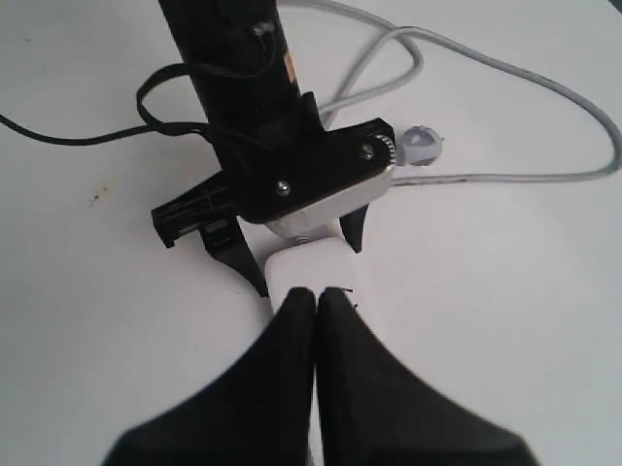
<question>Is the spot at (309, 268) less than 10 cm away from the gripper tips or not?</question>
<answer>no</answer>
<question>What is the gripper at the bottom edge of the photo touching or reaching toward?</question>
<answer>Its dark fingers are at a white object with rounded corners, though it's unclear whether they are gripping it.</answer>
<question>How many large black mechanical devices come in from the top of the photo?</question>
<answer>One</answer>
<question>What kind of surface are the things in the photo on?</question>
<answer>They are on a plain, smooth, whitish surface.</answer>
